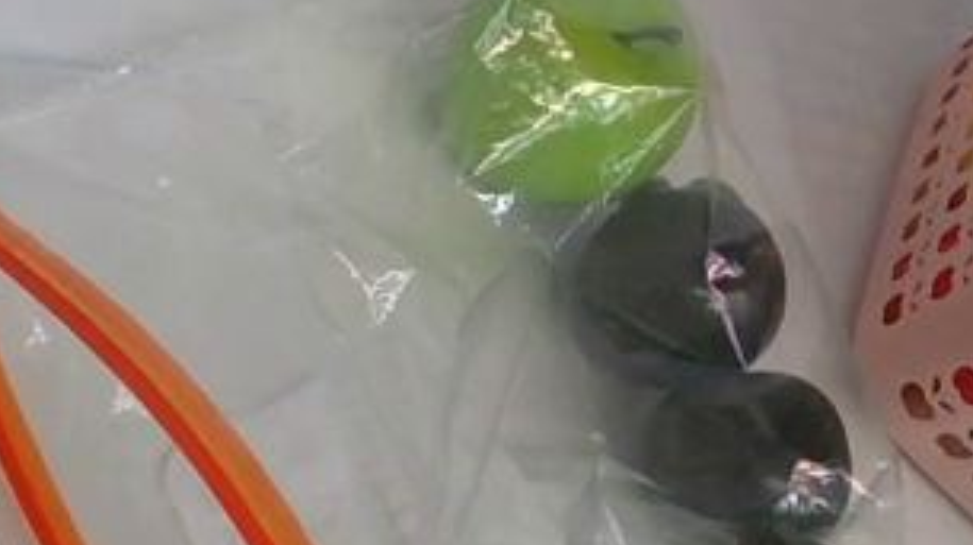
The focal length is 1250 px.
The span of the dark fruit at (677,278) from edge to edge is 6.4 centimetres.
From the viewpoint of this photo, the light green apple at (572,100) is 35.9 centimetres away.
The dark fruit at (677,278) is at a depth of 36.9 centimetres.
